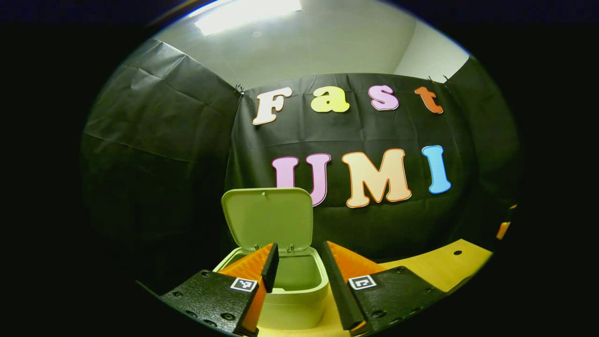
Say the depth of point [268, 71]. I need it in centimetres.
170.3 centimetres
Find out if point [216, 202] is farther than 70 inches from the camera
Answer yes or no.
No
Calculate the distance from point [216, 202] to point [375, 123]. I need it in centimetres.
102.1 centimetres
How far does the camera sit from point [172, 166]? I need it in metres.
0.478 metres
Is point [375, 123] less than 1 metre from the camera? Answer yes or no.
Yes
